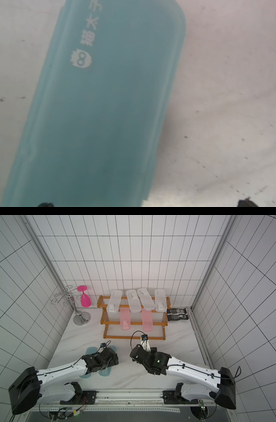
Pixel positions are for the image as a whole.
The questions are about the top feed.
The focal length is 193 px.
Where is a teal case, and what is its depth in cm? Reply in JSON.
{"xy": [109, 106], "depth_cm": 12.3}
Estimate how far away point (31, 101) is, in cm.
11.3
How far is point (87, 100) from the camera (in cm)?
11.9
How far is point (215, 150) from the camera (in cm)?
14.3
